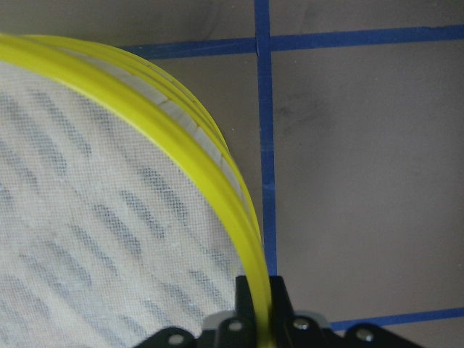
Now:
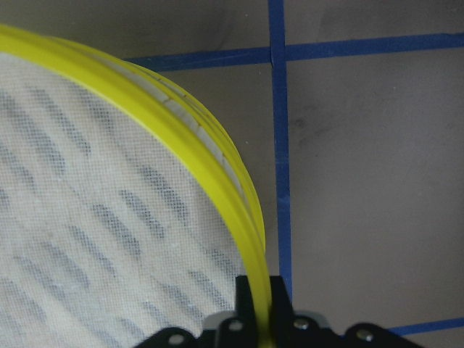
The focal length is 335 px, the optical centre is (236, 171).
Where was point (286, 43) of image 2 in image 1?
[271, 34]
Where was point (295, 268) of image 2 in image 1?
[280, 255]
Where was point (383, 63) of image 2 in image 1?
[365, 55]
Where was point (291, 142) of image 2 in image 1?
[276, 130]
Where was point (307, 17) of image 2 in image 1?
[291, 9]
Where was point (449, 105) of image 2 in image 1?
[431, 97]
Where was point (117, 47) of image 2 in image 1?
[110, 36]
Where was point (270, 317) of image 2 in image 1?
on the gripper
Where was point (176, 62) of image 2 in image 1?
[166, 51]
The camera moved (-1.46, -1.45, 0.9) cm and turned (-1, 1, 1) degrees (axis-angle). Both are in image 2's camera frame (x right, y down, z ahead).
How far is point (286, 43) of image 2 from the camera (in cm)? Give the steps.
In image 1: (271, 34)
Lens distortion: small
Without the rotation = (271, 34) rotated by (1, -1, -1) degrees = (263, 27)
Disparity in x = 263 - 286 = -23 px
Pixels from centre = 263 - 236 = 27 px
Depth = (focal length × move right - pixels from centre × move ahead) / disparity = (335 × (-1.46) - 27 × 0.9) / (-23) = (-489.1 - 24.3) / (-23) = -513.4 / (-23) = 22.3 cm
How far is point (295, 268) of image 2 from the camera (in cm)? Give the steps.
In image 1: (280, 255)
Lens distortion: small
Without the rotation = (280, 255) rotated by (1, -1, -1) degrees = (275, 248)
Disparity in x = 275 - 295 = -20 px
Pixels from centre = 275 - 236 = 39 px
Depth = (focal length × move right - pixels from centre × move ahead) / disparity = (335 × (-1.46) - 39 × 0.9) / (-20) = (-489.1 - 35.1) / (-20) = -524.2 / (-20) = 26.2 cm
